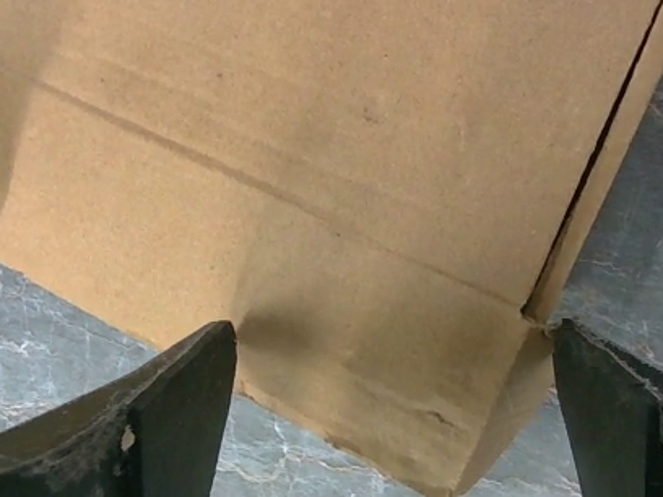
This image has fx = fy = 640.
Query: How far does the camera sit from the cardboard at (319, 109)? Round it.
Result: about 0.15 meters
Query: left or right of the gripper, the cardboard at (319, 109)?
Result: left
